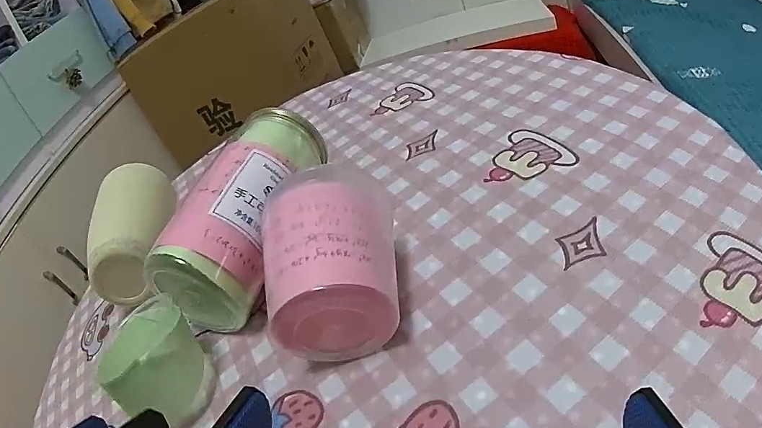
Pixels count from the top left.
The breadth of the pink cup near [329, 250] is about 57 millimeters.
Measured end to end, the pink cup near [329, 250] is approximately 91 millimeters.
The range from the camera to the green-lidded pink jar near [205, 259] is 199 millimeters.
